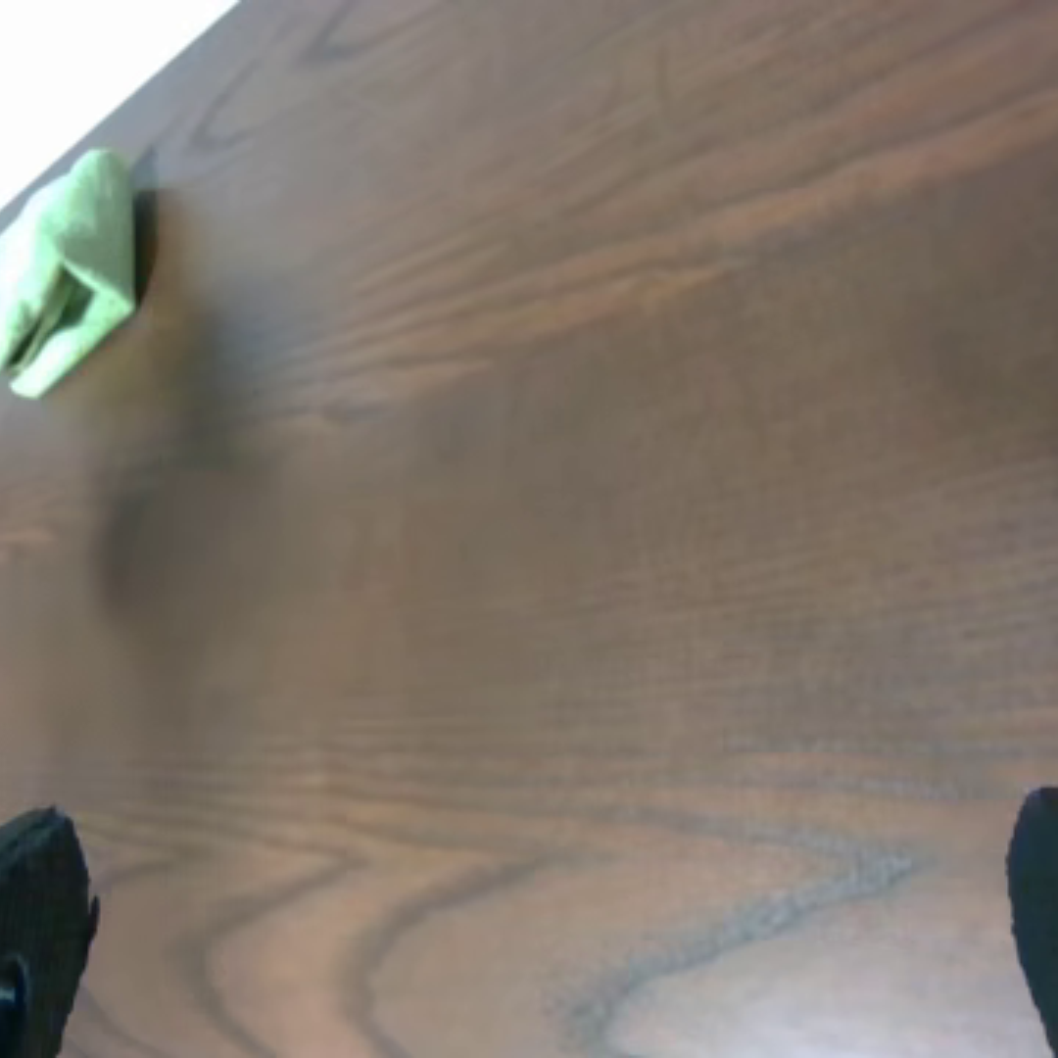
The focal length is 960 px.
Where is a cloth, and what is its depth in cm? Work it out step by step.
Position in the image: (48, 280)
Opposite edges: (2, 233), (102, 337)
Size in the image = √((102 − 2)² + (337 − 233)²) = 144 px
Actual size ≈ 8.5 cm
Depth = focal length × actual size ÷ size in the image = 960 × 8.5 ÷ 144 = 56.7 cm
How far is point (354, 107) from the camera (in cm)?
47.8
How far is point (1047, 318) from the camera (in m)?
0.24
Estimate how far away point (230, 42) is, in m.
0.60
